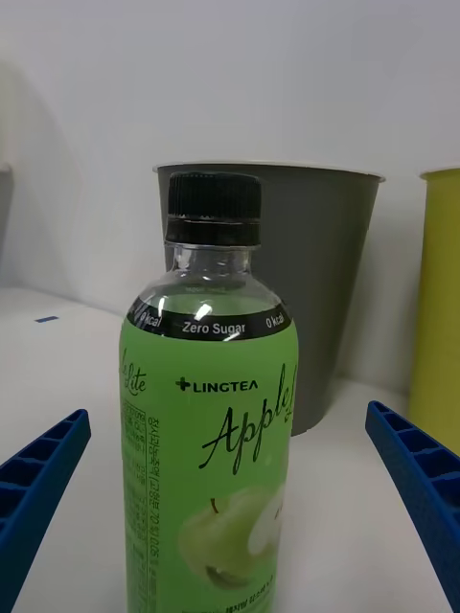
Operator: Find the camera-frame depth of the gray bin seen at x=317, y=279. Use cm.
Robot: 28.8 centimeters
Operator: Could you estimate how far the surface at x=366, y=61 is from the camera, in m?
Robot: 0.359 meters
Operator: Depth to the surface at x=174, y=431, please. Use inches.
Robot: 4.4 inches
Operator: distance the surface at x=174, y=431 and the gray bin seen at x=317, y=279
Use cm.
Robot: 20.4 centimeters
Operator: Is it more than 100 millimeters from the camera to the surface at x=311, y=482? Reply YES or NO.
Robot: YES
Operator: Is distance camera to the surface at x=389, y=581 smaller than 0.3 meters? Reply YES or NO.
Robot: YES
